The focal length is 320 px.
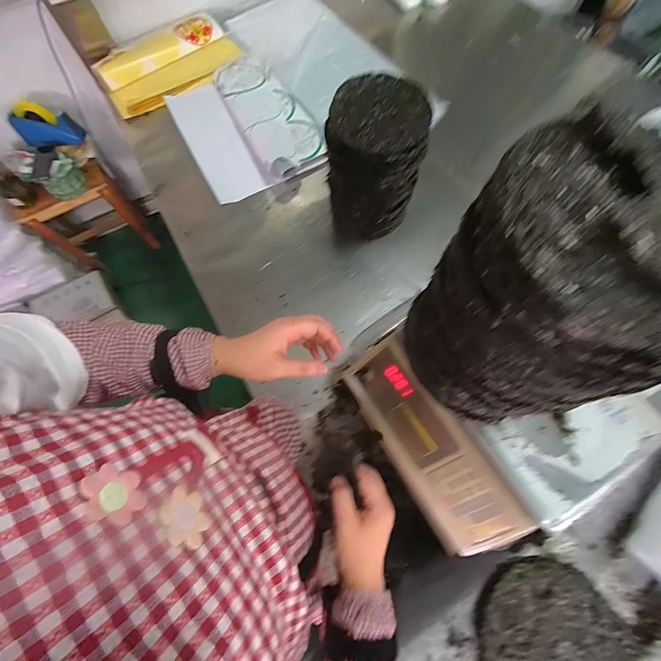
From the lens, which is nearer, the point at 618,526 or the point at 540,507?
the point at 540,507

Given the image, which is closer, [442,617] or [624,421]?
[624,421]

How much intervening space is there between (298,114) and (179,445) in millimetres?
1059

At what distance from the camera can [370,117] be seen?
63.7 centimetres

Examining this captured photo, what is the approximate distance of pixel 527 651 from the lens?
1.411 feet

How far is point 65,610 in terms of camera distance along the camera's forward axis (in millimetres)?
163

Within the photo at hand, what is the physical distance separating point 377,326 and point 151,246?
149.3 cm

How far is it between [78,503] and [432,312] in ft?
1.104

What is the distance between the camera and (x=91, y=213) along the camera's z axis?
1.549m

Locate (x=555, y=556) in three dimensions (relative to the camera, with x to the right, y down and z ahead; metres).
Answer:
(0.341, 0.342, 0.482)

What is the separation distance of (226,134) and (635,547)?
1280mm

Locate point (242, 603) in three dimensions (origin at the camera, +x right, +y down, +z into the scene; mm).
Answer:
(-61, 190, 222)

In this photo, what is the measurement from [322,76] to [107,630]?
4.874 feet

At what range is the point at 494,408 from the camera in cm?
34.1

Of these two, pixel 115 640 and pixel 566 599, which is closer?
pixel 115 640

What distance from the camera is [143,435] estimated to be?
25.3cm

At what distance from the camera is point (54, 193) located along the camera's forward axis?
3.824 ft

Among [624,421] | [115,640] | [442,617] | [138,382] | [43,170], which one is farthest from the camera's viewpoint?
[43,170]

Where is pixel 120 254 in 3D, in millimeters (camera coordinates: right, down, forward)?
(-1077, -391, 1632)

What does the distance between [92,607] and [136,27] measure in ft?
5.995

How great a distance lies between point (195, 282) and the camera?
2.725 ft

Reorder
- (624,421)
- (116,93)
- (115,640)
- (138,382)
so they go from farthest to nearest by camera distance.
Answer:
(116,93), (624,421), (138,382), (115,640)

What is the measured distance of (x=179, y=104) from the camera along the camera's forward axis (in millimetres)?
1042
